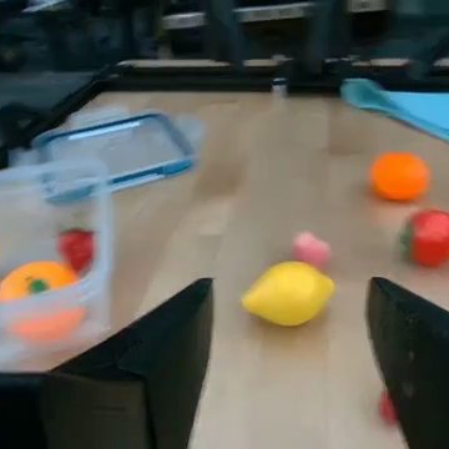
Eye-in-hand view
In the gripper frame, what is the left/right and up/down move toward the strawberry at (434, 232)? Move 12.5cm right and 5.1cm down.
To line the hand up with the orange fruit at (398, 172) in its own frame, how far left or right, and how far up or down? It's 12.6cm right and 2.6cm down.
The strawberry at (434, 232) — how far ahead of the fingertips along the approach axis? 18.8cm.
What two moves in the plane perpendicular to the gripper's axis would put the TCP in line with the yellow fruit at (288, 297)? Shift 1.2cm right and 7.7cm down.
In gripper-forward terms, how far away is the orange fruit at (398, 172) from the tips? About 28.5cm along the axis.
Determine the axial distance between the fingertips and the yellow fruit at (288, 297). Something like 13.7cm.
